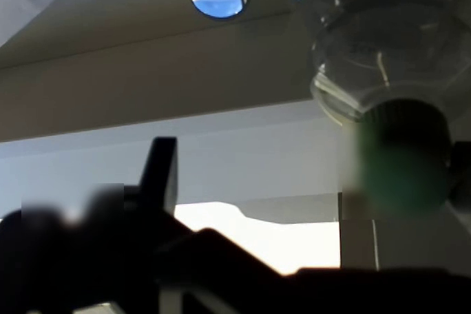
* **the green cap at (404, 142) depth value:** 6.1 in
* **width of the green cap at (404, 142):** 1.0 in
